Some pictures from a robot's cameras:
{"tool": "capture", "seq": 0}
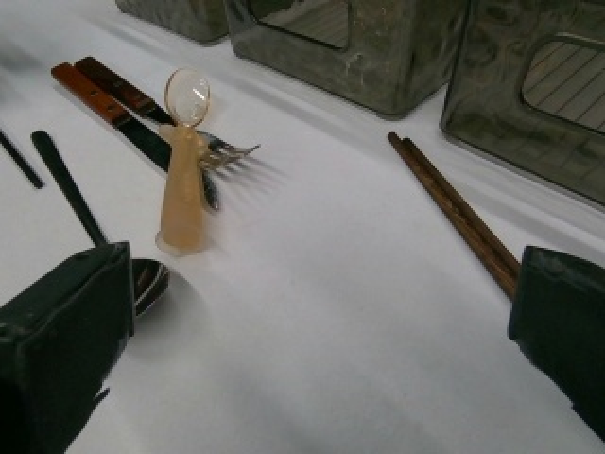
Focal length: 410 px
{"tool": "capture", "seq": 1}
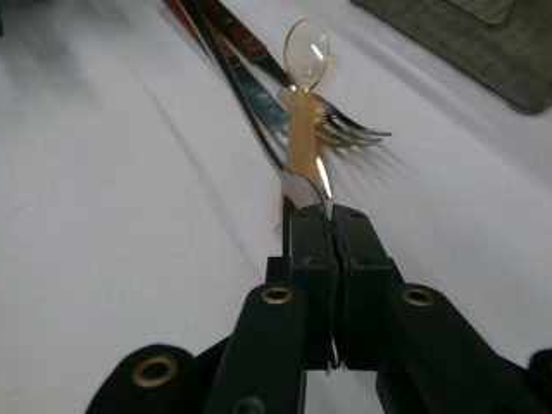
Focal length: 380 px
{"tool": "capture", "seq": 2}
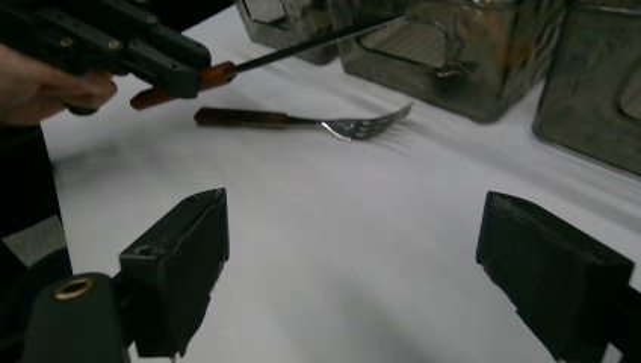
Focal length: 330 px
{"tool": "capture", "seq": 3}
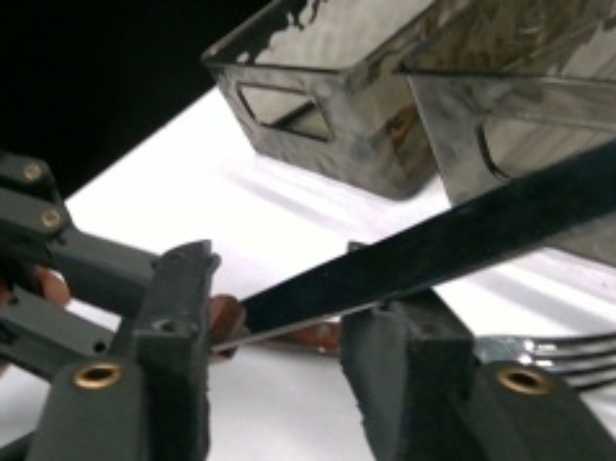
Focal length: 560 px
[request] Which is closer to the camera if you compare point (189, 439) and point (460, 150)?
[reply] point (189, 439)
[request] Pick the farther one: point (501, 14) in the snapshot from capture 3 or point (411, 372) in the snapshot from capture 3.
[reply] point (501, 14) in the snapshot from capture 3
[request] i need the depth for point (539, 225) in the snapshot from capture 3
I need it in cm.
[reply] 8.6 centimetres
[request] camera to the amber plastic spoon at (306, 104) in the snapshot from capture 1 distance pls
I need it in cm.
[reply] 18.6 centimetres
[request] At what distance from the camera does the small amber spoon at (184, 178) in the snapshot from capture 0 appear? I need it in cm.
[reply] 19.1 centimetres
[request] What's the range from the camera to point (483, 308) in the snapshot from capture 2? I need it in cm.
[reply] 14.4 centimetres
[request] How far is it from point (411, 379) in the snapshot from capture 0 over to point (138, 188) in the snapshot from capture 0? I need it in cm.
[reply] 15.9 centimetres
